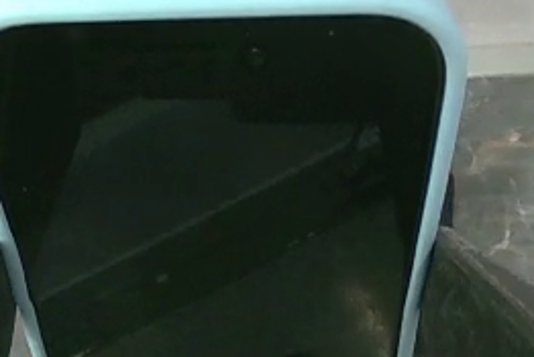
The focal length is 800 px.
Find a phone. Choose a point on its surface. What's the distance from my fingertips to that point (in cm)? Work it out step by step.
Where the fingertips would meet: at (222, 247), depth ≈ 14.9 cm
Phone: at (206, 237), depth ≈ 13.5 cm
Forward = object depth − fingertip depth = 13.5 − 14.9 = -1.4 cm
Right of the fingertips ≈ -0.2 cm
Down from the fingertips ≈ -0.4 cm
Distance = √(forward² + right² + down²) = √((-1.4)² + (-0.2)² + (-0.4)²) = 1.5 cm
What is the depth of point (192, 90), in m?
0.12
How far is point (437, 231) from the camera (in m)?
0.14
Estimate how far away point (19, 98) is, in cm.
11.5
